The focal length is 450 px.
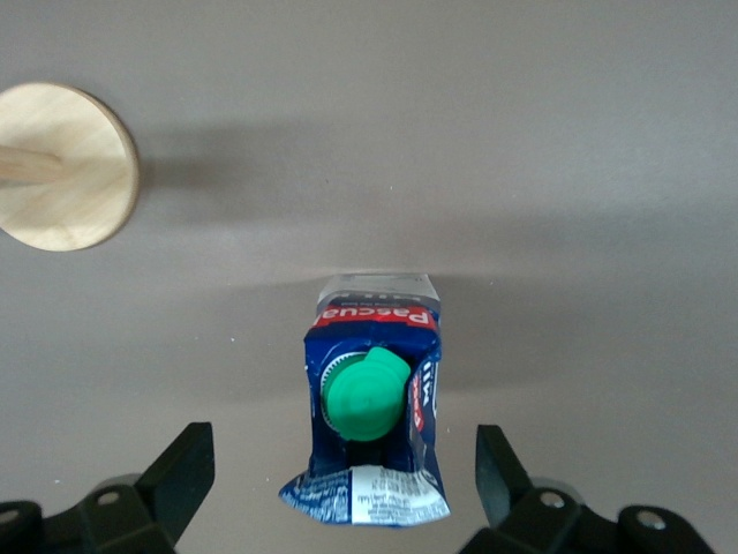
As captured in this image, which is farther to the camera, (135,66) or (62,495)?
(62,495)

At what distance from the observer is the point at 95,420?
14.96 inches

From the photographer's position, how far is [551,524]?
0.095 metres

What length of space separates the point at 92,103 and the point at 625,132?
15.69 inches

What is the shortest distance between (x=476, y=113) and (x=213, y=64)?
0.656 ft

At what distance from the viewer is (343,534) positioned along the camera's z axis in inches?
15.55

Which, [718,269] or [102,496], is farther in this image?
[718,269]

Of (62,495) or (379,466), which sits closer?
(379,466)

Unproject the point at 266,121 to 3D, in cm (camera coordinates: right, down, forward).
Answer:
(-8.0, -12.1, 33.7)

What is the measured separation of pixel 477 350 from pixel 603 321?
0.340ft

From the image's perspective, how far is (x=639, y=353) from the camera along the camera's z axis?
0.363m

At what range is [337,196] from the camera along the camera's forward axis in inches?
13.61

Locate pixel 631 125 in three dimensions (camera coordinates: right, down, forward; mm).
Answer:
(195, -118, 334)

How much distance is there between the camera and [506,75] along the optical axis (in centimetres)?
32.9

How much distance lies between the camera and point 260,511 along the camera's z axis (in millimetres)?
392

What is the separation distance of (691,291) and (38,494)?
0.580 m

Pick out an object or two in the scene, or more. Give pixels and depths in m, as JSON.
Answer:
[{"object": "milk", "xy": [371, 404], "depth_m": 0.166}]

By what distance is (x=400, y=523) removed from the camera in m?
0.168
